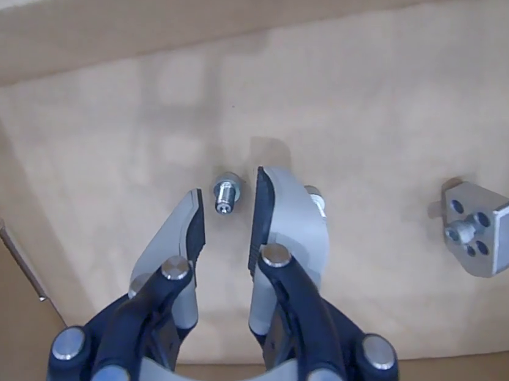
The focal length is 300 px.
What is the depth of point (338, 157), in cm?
12.6
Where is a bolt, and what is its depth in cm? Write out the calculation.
Location: (227, 184)
Opposite edges: (226, 172), (226, 214)
Size in pixels = 214 - 172 = 42 px
Physical size ≈ 1.9 cm
Depth = focal length × physical size / size in pixels = 300 × 1.9 / 42 = 13.6 cm
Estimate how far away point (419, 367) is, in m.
0.177
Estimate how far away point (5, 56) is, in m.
0.081
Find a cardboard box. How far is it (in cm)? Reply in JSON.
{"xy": [421, 46], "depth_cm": 10.4}
